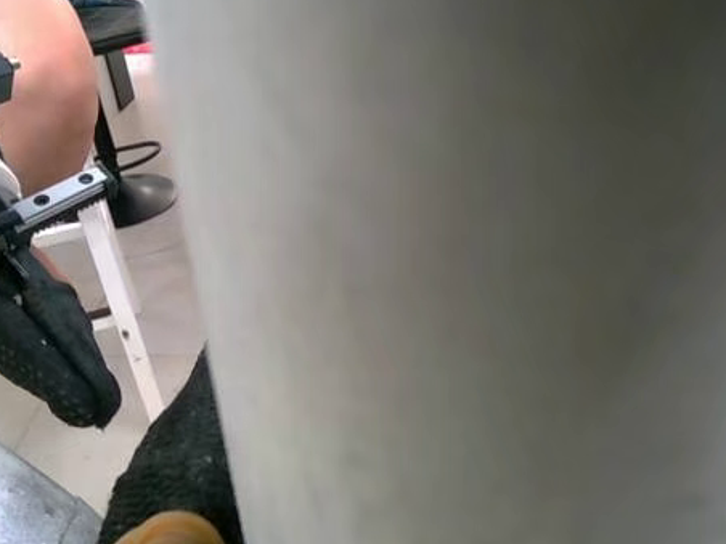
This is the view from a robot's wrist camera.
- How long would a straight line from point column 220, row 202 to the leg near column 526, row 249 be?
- That's roughly 2.5 centimeters.
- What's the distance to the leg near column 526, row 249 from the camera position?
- Roughly 4.6 centimeters.
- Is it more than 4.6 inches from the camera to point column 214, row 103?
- nope
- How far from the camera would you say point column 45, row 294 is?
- I'd say 22.8 centimeters.
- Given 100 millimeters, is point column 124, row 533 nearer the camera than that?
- yep
